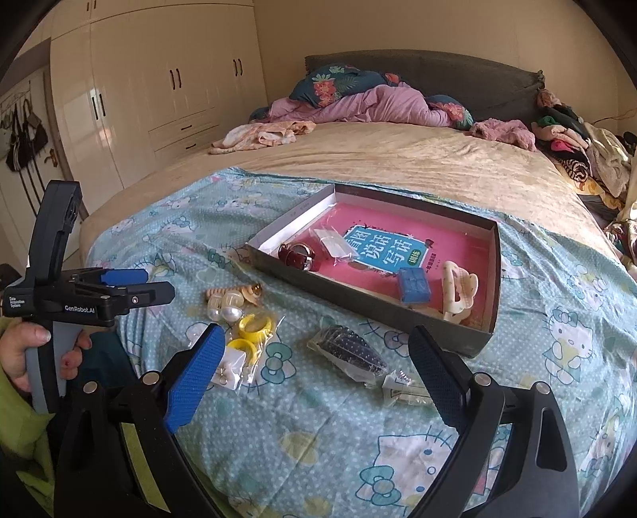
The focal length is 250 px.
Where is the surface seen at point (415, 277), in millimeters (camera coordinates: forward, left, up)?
(249, -107, -18)

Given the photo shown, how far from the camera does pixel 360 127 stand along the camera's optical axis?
117.0cm

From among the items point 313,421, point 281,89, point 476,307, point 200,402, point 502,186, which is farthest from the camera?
point 281,89

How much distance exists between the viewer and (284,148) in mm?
885

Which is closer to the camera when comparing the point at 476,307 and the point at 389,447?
the point at 389,447

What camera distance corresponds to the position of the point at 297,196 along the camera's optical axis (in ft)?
1.618

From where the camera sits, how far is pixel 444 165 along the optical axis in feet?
1.998

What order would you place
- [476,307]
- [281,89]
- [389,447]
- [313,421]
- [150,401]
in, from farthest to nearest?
[281,89], [476,307], [313,421], [389,447], [150,401]

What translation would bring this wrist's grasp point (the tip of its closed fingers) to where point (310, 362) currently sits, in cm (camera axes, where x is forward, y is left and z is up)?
(9.0, 0.7, -6.0)

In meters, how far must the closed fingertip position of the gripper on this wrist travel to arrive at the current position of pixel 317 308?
0.123

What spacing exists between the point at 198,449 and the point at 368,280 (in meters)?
0.270

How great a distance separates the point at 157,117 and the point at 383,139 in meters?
1.957

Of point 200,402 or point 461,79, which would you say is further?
point 461,79

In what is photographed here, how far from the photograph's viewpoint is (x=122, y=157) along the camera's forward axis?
1.420 metres

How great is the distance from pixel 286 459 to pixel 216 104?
2.758 metres

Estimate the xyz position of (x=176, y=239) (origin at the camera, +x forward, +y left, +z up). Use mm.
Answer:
(398, 259, 40)

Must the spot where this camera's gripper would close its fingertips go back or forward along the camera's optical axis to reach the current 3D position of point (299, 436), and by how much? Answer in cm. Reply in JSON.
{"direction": "forward", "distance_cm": 3.3}

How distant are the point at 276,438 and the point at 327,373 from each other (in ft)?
0.252

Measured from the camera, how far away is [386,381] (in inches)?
7.10

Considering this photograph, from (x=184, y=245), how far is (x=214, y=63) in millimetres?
2547

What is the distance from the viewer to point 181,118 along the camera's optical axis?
1.748m

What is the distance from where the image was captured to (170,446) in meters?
0.043

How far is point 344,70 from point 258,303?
5.357ft

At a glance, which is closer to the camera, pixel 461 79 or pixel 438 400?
pixel 438 400

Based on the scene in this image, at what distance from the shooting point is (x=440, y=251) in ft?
1.033

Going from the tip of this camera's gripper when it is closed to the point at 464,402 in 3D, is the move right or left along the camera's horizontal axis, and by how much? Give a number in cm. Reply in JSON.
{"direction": "right", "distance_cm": 4.8}

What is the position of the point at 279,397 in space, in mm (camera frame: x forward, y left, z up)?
(192, 33, -121)
